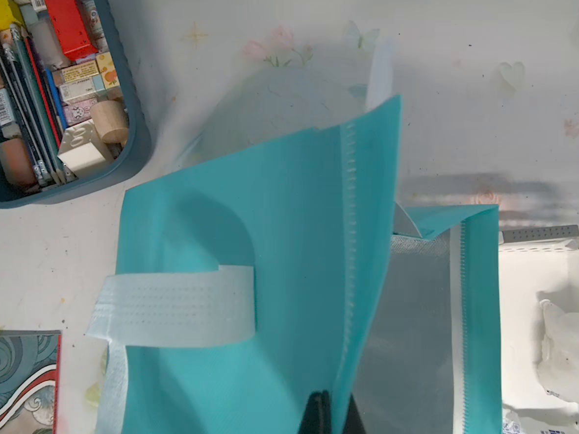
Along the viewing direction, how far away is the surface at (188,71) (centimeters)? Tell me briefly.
From where the picture was taken, the surface at (188,71) is about 38.8cm away.
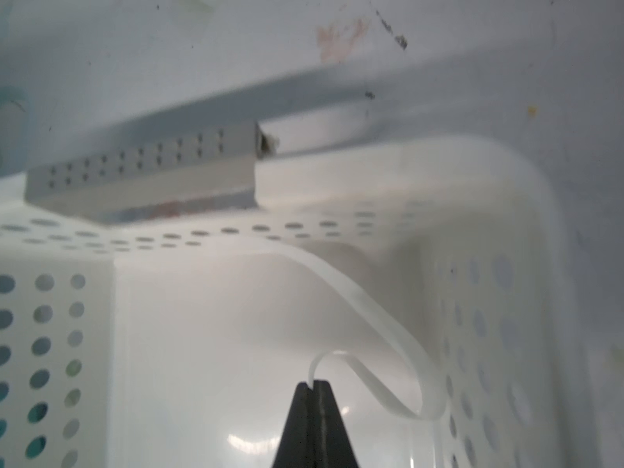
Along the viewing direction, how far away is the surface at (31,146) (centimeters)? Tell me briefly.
From where the picture was taken, the surface at (31,146) is about 19.6cm away.
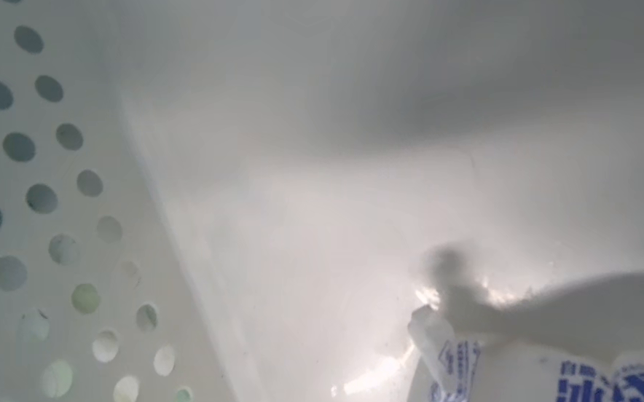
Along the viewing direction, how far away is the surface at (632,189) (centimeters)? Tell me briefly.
From where the picture was taken, the surface at (632,189) is about 11.4cm away.
